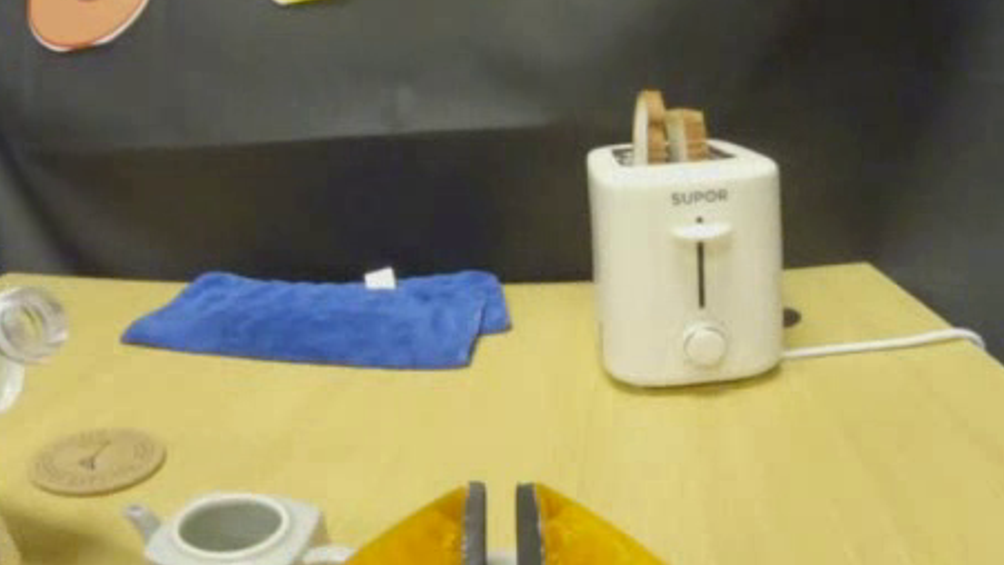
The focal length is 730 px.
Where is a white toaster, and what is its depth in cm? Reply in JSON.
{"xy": [688, 212], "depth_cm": 44.5}
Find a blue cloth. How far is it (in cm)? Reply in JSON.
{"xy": [332, 323], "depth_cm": 63.2}
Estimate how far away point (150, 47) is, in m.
0.869
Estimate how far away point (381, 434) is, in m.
0.438
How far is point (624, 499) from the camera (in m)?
0.343
